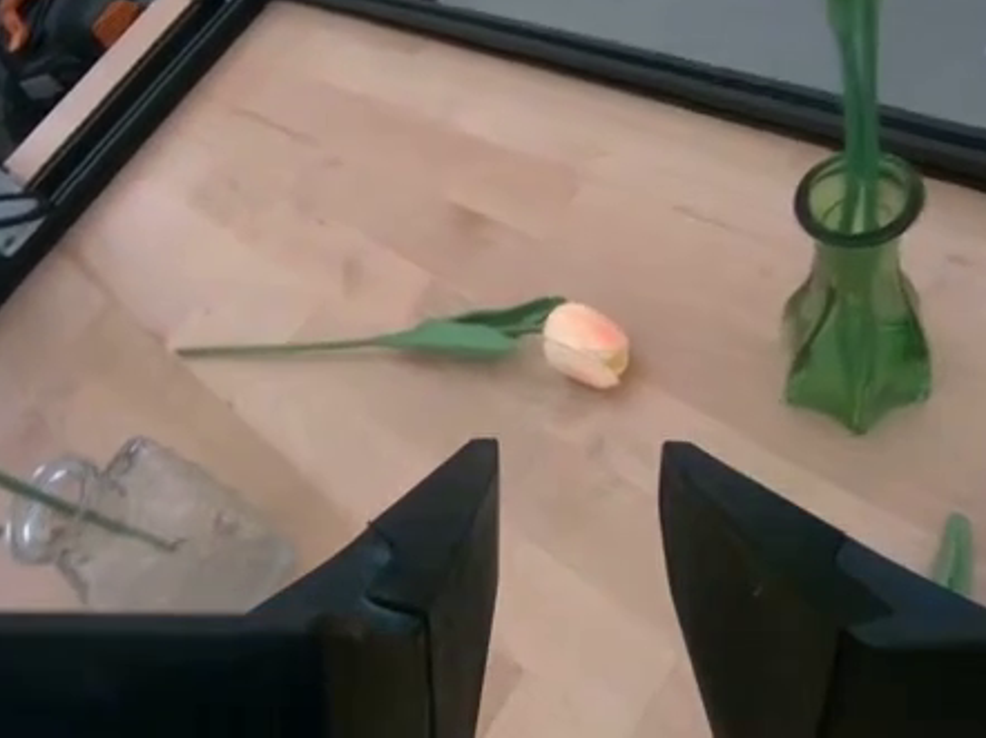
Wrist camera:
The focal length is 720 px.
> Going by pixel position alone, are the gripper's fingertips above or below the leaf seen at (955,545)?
above
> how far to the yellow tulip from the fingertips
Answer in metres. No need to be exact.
0.24 meters
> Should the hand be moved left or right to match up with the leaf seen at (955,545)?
right
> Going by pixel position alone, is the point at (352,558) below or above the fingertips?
below
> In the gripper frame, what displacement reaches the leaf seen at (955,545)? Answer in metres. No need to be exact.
right: 0.16 meters, down: 0.11 meters and forward: 0.13 meters
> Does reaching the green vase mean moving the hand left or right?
right
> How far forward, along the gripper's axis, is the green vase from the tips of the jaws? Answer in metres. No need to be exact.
0.16 meters
